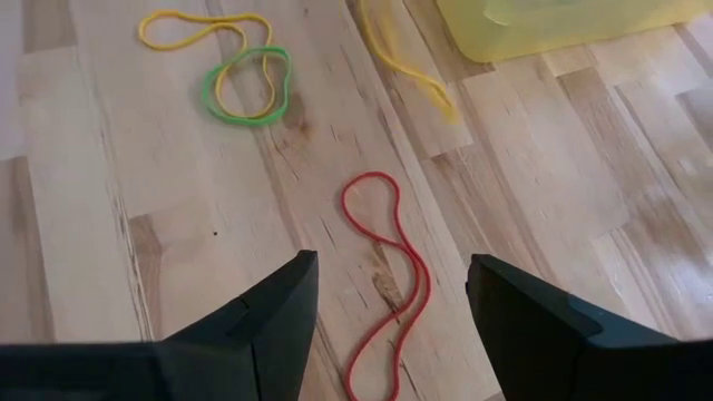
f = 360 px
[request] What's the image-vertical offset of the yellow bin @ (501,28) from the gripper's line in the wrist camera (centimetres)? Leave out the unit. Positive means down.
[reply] -7.8
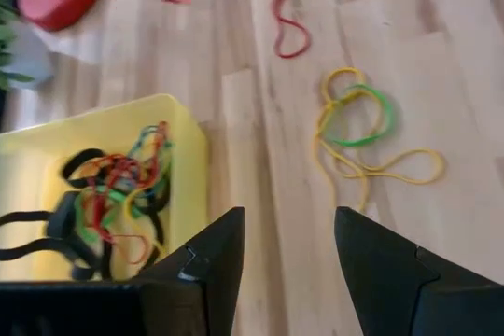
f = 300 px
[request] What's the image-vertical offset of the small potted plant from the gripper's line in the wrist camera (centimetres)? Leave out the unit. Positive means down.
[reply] -6.7
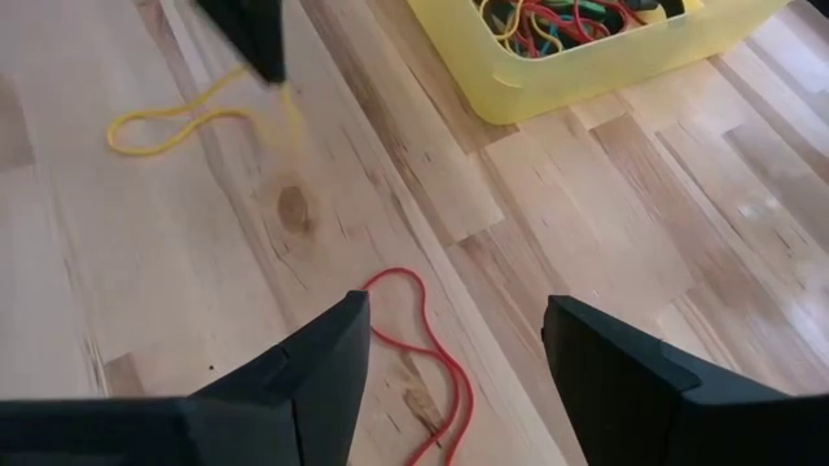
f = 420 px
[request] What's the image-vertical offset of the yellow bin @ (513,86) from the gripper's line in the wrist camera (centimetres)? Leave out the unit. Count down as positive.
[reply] -5.1
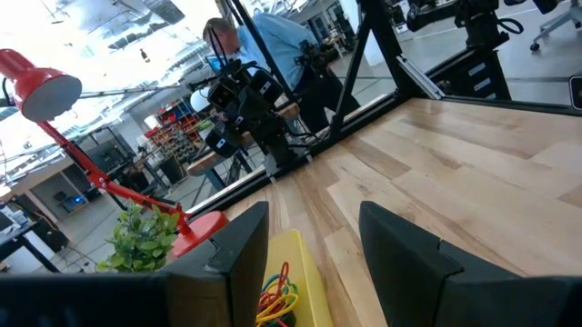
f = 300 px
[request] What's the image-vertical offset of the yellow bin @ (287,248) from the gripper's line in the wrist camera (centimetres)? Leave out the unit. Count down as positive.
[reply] 17.1
